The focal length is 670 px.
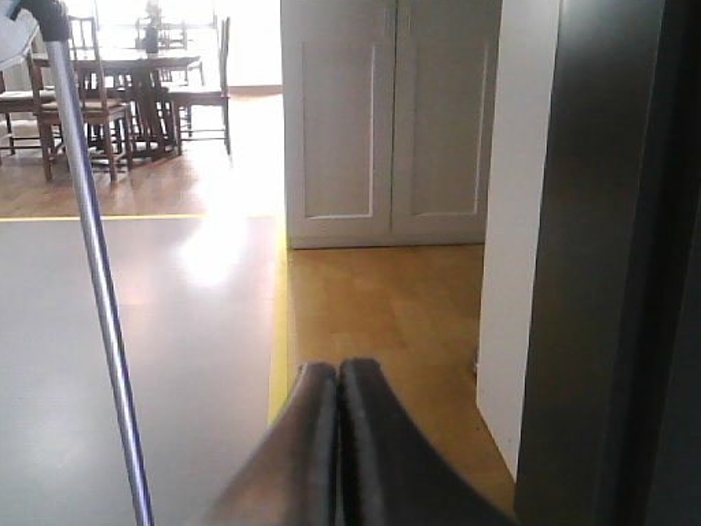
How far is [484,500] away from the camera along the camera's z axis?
80 millimetres

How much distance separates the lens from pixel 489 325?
1.565 metres

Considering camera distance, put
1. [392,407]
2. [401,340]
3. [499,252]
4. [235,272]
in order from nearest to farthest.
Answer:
[392,407] → [499,252] → [401,340] → [235,272]

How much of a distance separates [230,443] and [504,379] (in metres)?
0.618

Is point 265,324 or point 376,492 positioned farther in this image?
point 265,324

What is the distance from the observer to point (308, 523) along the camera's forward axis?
0.069 meters

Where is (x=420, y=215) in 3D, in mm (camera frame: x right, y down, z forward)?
(262, -180, 2560)

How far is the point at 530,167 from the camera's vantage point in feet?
4.096

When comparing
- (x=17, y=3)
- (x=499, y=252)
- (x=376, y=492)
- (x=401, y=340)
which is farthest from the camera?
(x=401, y=340)

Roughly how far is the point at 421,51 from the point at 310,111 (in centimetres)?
43.8

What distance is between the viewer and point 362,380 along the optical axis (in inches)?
4.10

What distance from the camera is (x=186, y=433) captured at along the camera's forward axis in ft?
5.162

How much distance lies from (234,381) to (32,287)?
3.227ft

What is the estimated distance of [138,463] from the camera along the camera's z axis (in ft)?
2.938

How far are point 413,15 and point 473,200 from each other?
2.339 feet

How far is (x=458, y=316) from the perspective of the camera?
6.780ft

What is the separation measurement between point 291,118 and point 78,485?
1.444 m

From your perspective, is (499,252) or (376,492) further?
(499,252)

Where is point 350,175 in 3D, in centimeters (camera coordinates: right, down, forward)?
(-0.2, -32.3, 249.0)

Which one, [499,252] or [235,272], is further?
[235,272]

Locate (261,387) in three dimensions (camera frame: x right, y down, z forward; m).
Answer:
(-0.224, 0.313, 1.708)

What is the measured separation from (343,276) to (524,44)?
1.223 meters

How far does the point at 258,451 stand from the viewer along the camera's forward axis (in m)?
0.088
